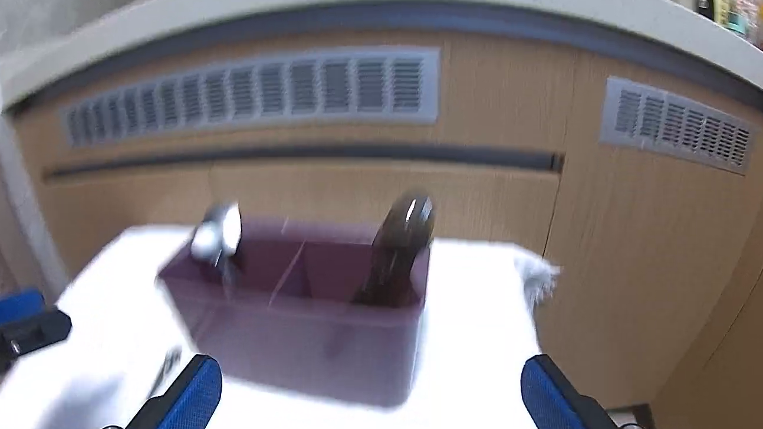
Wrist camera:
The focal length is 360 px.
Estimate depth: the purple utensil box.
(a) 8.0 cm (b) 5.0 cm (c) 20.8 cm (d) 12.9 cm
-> c
